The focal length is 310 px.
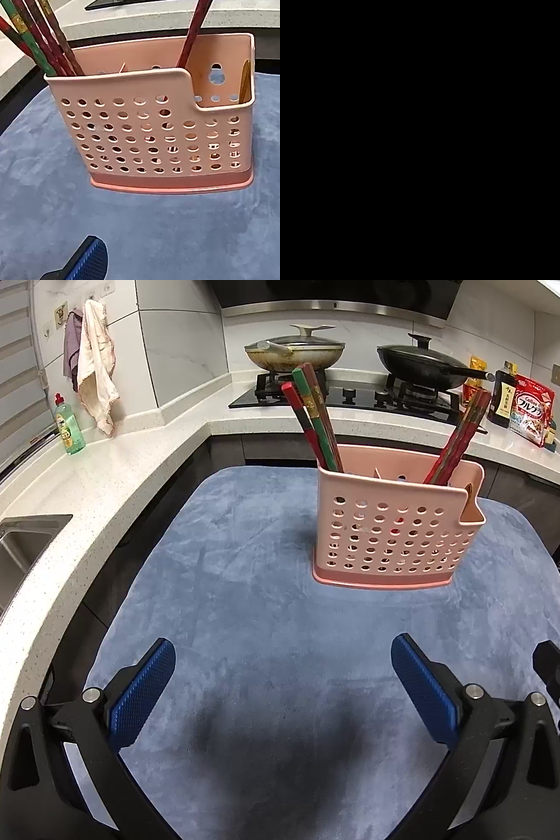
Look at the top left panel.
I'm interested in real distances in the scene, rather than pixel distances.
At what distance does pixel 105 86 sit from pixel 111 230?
0.143 metres

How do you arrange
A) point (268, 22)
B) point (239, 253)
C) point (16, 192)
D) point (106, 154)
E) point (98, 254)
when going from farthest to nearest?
point (268, 22) > point (16, 192) > point (106, 154) > point (239, 253) > point (98, 254)

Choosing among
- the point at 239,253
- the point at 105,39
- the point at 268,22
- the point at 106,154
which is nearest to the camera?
the point at 239,253

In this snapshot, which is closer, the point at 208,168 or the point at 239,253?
the point at 239,253

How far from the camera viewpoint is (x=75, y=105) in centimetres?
28.2

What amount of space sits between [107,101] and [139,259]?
14.4 cm

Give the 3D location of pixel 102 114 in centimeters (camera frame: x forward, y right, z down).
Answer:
(28.1, -3.5, -2.2)

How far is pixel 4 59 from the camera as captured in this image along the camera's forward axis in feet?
2.113

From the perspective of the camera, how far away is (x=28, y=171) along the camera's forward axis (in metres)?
0.410

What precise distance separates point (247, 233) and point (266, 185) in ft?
0.208

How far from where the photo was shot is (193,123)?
10.42 inches

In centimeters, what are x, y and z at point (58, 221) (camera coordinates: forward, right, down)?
(33.2, -9.6, 8.8)

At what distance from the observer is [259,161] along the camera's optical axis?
1.070 ft

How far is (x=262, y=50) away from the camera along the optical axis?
609 millimetres

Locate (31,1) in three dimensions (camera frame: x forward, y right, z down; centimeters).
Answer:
(25.4, -10.7, -12.4)

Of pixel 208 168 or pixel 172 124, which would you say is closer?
pixel 172 124

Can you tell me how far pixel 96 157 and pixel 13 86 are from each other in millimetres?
385

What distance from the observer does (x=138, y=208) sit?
0.321 m

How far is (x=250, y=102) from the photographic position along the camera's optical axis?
0.802ft

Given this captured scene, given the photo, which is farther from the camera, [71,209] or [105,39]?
[105,39]

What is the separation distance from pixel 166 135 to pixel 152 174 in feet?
0.187

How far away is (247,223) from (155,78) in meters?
0.159

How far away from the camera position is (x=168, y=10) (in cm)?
63.5
